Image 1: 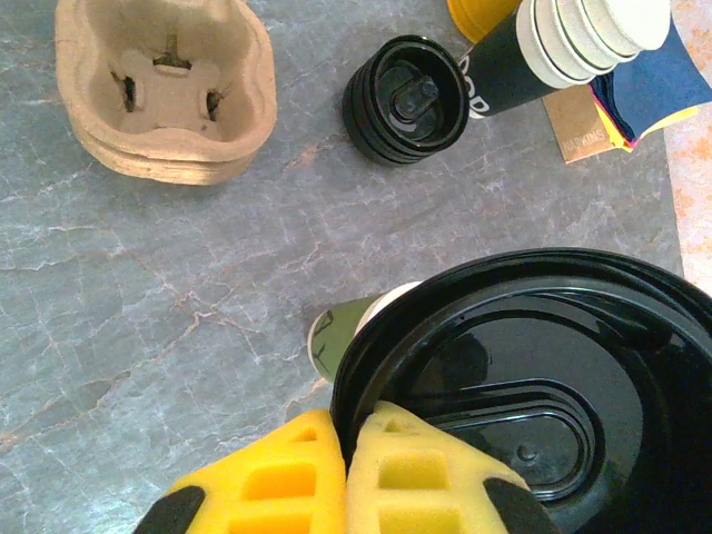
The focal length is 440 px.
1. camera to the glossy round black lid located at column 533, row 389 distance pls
Approximately 0.108 m
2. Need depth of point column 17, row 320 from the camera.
Approximately 0.255 m
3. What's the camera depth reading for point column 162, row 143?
Approximately 0.223 m
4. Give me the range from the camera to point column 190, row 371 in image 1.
Approximately 0.298 m
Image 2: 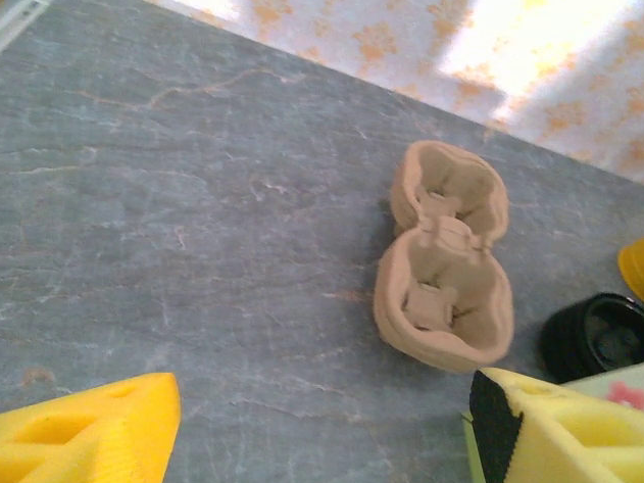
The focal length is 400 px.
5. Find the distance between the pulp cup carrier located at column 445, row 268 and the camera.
Approximately 0.344 m
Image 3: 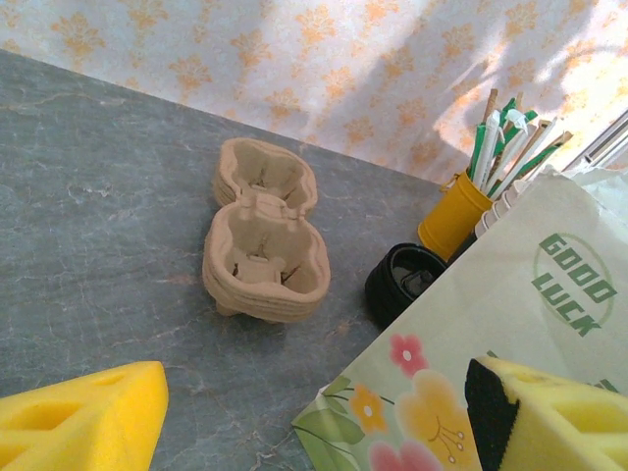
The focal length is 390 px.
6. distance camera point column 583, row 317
Approximately 0.134 m
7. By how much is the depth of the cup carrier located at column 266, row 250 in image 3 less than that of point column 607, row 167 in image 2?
0.228 m
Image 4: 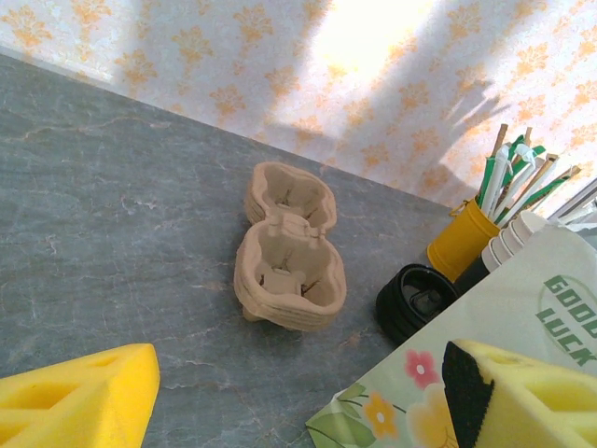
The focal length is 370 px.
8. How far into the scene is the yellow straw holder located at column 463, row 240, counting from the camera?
Approximately 0.534 m
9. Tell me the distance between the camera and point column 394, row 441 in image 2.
Approximately 0.309 m
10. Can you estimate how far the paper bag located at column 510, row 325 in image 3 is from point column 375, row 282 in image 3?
Approximately 0.251 m
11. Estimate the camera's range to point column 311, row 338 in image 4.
Approximately 0.386 m
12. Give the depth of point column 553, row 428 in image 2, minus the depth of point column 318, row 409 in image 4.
-0.270 m
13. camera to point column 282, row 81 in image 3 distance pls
Approximately 0.584 m
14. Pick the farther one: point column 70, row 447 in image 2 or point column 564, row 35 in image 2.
Point column 564, row 35 in image 2
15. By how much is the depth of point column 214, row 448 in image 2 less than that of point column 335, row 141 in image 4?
0.391 m
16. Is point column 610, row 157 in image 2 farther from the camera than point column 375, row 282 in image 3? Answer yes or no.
Yes
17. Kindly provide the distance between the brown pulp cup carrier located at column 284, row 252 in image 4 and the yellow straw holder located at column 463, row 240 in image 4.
Approximately 0.296 m
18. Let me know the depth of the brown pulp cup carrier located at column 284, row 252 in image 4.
Approximately 0.388 m
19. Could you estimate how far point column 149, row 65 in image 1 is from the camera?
Approximately 0.265 m
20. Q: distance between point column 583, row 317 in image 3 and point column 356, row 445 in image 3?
Approximately 0.164 m
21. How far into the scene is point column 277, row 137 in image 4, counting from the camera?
Approximately 0.641 m
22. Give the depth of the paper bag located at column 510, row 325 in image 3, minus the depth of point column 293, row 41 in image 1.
-0.200 m
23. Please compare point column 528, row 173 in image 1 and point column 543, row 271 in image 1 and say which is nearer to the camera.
Point column 543, row 271 in image 1
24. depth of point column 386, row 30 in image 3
Approximately 0.555 m
